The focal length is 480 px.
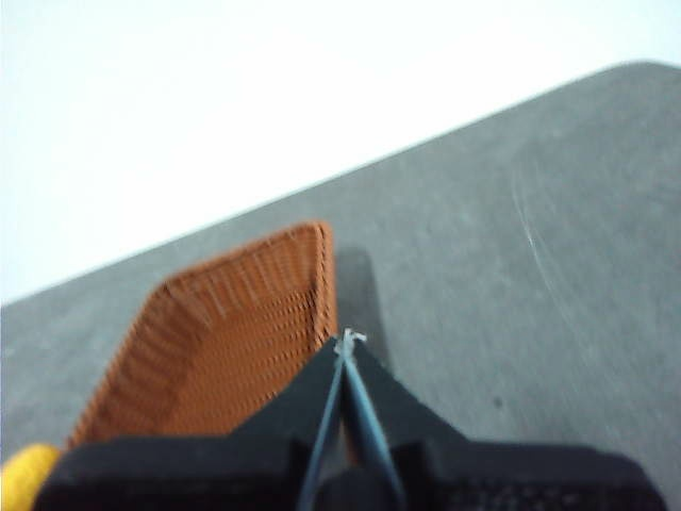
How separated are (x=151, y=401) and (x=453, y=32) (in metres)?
0.59

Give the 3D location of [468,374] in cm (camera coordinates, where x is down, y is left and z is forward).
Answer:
(8.2, -8.1, 32.6)

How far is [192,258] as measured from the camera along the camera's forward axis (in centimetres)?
69.3

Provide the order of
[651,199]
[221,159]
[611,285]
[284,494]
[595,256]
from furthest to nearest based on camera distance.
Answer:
1. [221,159]
2. [651,199]
3. [595,256]
4. [611,285]
5. [284,494]

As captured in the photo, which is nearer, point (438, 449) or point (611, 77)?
point (438, 449)

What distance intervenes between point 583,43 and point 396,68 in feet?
0.88

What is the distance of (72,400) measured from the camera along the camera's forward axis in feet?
1.60

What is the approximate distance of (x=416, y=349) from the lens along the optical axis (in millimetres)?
364

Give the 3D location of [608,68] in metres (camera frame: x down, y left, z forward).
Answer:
(-0.272, -0.380, 0.708)

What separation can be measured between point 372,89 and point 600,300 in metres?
0.48

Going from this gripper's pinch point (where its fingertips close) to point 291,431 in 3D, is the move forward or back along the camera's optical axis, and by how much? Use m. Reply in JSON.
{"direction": "back", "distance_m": 0.053}

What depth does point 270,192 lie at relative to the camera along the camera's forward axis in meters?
0.77

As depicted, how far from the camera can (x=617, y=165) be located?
1.561 feet

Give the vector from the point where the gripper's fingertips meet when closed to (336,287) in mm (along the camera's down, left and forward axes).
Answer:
(8, 12, 346)

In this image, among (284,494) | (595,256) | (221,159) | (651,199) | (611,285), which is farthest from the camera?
(221,159)

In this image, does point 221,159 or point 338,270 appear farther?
point 221,159

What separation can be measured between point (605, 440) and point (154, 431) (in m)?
0.31

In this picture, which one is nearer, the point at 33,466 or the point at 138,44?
the point at 33,466

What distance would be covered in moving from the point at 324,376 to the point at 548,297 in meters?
0.30

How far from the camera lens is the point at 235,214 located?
783mm

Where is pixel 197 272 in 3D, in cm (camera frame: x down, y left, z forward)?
(1.8, 14.9, 47.1)

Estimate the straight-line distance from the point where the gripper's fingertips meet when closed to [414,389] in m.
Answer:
0.22

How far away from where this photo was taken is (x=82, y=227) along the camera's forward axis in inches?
30.68

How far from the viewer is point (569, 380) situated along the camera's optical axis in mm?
293

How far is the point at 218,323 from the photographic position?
48.2 cm

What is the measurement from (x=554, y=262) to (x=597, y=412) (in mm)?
149

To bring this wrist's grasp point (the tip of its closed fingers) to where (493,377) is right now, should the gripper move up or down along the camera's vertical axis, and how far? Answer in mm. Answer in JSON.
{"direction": "down", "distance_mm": 55}
